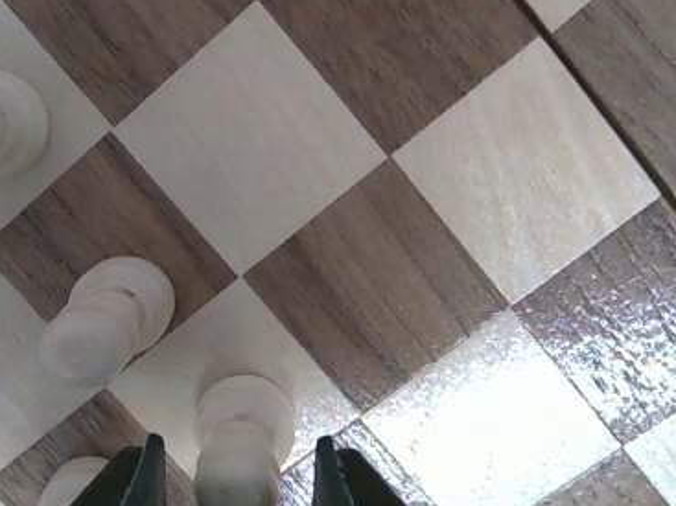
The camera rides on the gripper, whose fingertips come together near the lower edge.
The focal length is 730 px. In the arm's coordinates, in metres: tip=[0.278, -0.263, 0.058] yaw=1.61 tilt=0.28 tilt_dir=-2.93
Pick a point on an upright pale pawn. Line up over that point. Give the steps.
Upright pale pawn: at (238, 466)
Spot straight below the gripper: (241, 483)
Offset right in the picture ≈ 0.000 m
Offset up in the picture ≈ 0.004 m
Picture right, in the arm's axes = (cos(yaw), sin(yaw)) = (cos(1.61), sin(1.61)) = (-0.039, 0.999)
Picture up, in the arm's axes = (-sin(yaw), cos(yaw)) = (-0.999, -0.039)
Move = offset right · picture right + offset up · picture up = 0.000 · (-0.039, 0.999) + 0.004 · (-0.999, -0.039) = (-0.004, 0.000) m
Goal = tip + move = (0.278, -0.263) + (-0.004, 0.000) = (0.274, -0.263) m
Distance to move = √((-0.004)² + 0.000²) = 0.004 m
Already lined up (within 0.02 m)? 0.004 < 0.02, so yes
